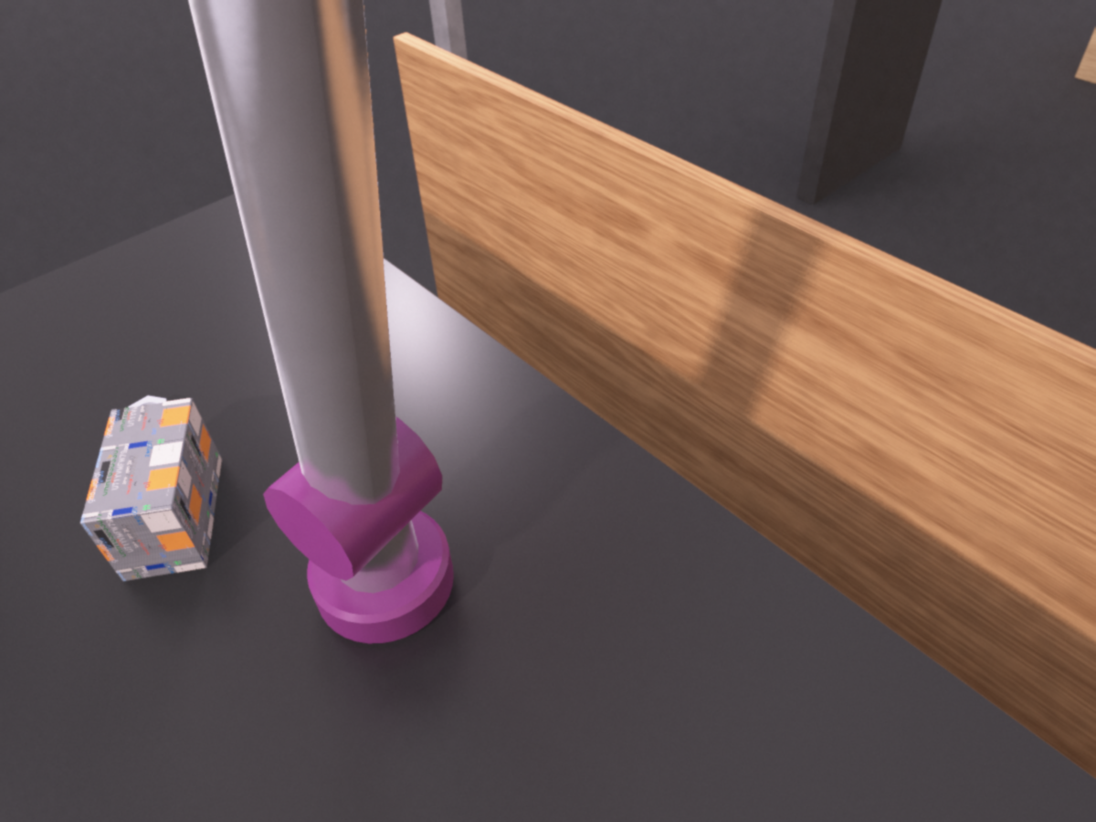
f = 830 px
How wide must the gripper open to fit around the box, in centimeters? around 9.2 cm
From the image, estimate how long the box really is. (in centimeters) around 13.4 cm
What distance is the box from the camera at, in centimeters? around 59.5 cm
